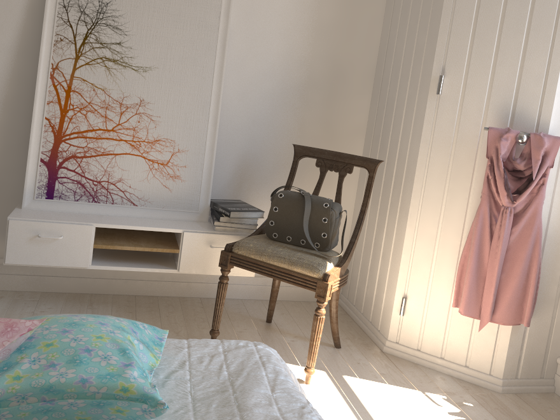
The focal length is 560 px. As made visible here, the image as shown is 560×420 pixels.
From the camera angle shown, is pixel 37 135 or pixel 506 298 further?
pixel 37 135

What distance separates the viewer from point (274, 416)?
1074 millimetres

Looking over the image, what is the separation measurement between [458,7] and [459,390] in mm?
1639

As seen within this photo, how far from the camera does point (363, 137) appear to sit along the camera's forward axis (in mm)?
3106

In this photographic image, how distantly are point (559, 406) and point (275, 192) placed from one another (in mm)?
1492

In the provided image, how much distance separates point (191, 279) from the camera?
302cm

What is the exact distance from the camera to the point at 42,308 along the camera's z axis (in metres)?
2.65

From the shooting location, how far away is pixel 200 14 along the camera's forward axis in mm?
2694

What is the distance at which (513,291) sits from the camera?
2372 mm

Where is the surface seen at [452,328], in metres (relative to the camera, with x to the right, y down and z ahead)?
(0.77, 0.52, 2.56)

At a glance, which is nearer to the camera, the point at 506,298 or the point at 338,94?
the point at 506,298

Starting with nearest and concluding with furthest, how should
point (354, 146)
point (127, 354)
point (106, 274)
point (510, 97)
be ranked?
1. point (127, 354)
2. point (510, 97)
3. point (106, 274)
4. point (354, 146)

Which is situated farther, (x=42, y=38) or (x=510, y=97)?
(x=42, y=38)

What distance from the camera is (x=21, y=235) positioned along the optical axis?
2436 mm

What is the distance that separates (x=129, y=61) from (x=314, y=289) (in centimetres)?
138

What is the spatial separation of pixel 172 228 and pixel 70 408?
169cm

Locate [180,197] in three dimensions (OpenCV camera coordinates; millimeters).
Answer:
(-490, -63, 2774)

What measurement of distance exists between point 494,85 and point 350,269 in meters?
1.31

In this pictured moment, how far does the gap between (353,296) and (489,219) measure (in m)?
0.99

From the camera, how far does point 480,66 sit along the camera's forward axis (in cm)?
237

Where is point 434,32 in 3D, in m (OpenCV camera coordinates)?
(0.70, -0.80, 2.46)

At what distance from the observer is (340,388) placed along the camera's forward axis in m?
2.32

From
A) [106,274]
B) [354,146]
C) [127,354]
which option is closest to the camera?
[127,354]
